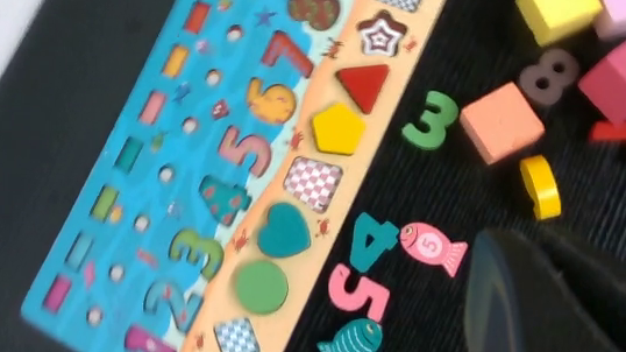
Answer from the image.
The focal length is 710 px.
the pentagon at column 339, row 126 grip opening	3 cm
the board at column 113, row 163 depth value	51 cm
